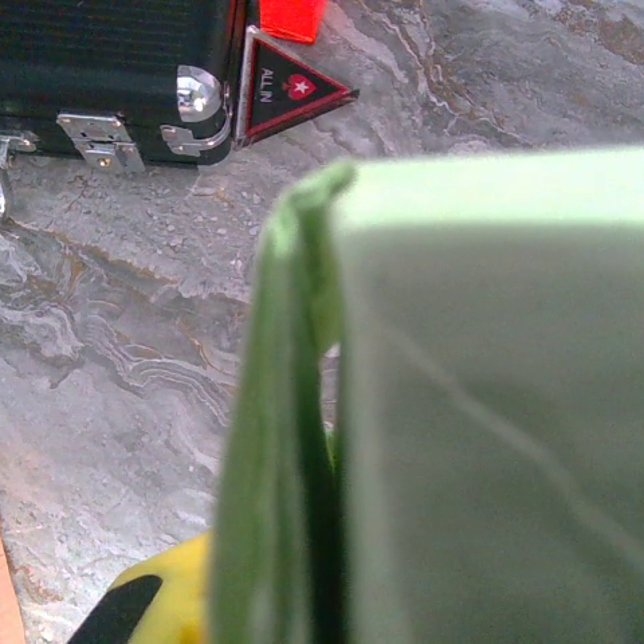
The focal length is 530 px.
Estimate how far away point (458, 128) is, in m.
0.280
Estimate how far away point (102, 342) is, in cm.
24.3
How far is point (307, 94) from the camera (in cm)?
27.1
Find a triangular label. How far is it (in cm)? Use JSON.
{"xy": [286, 93], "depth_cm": 27.0}
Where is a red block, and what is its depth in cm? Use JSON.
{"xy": [286, 19], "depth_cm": 27.1}
